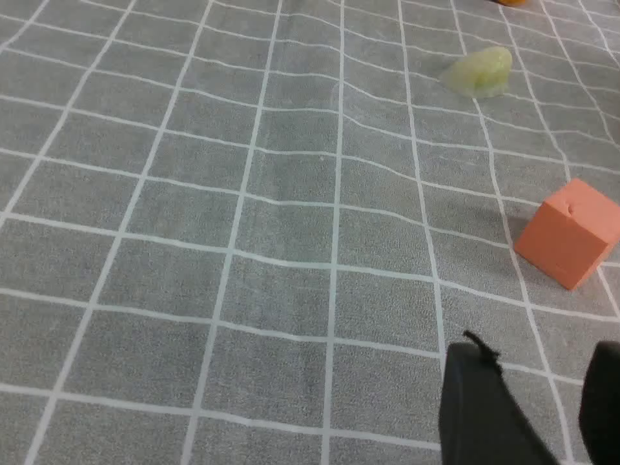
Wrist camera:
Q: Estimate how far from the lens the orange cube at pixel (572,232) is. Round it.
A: The camera is 27 cm from the orange cube at pixel (572,232).
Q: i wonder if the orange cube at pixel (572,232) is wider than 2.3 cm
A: yes
